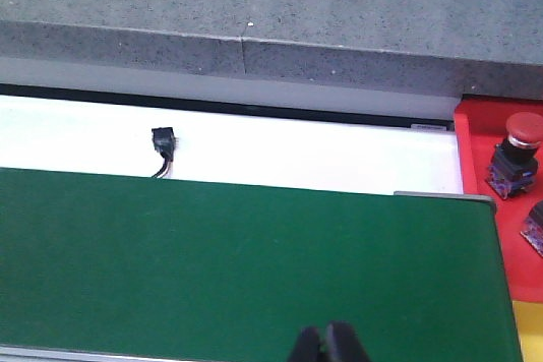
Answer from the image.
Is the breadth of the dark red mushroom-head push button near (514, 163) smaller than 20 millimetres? no
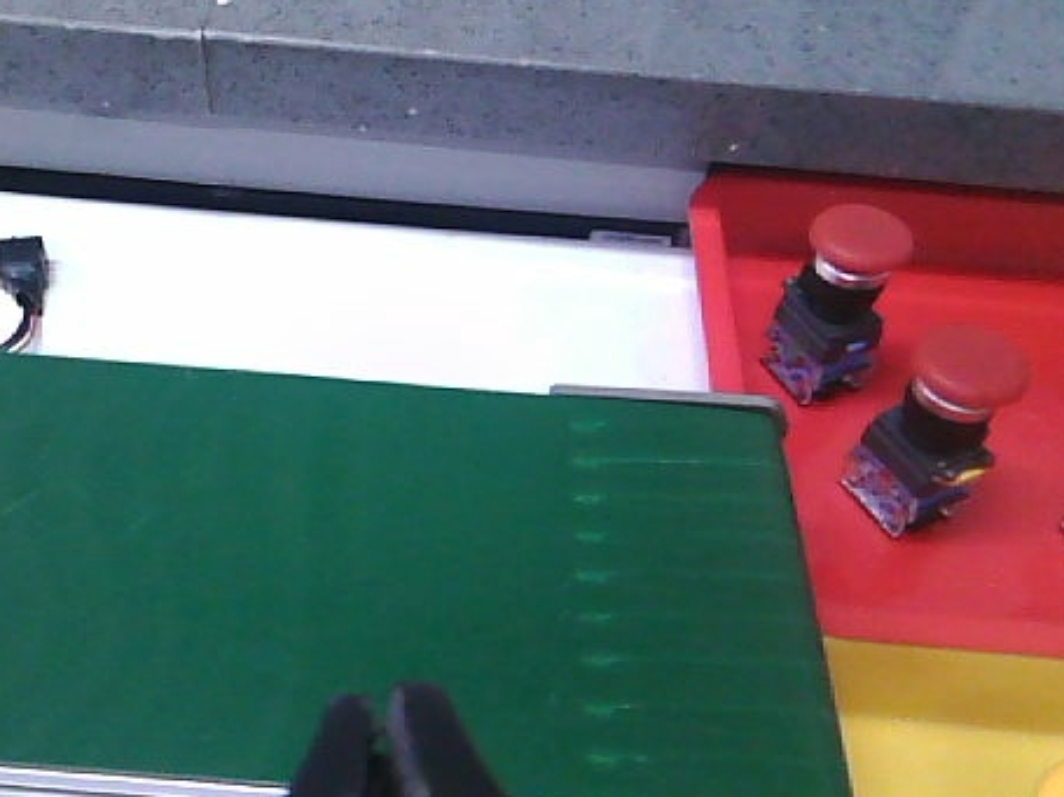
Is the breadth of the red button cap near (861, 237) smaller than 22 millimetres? no
